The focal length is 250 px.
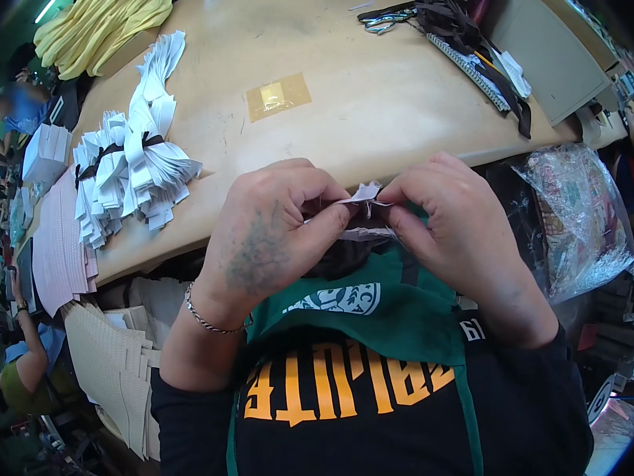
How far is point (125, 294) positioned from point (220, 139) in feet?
1.553

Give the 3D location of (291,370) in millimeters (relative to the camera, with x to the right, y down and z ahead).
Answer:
(-22, 117, 192)

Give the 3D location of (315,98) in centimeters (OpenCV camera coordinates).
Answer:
(-0.1, -22.1, 34.3)

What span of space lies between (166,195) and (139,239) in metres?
0.103

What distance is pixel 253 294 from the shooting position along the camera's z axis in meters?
0.131

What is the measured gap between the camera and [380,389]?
0.168 meters

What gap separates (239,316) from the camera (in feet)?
0.462

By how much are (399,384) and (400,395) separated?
0.033 feet

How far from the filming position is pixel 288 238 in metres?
0.130

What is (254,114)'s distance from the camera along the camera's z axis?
351 mm

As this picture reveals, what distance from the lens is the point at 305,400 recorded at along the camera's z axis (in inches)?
6.36

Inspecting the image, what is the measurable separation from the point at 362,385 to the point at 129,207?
0.398 metres

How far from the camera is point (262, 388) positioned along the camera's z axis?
17.4 cm

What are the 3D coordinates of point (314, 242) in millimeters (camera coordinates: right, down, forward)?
(-2, 2, 139)

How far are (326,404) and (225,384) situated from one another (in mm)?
98

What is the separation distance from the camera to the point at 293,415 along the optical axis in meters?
0.151

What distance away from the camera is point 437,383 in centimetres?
14.5

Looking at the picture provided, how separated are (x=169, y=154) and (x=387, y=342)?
1.335 ft
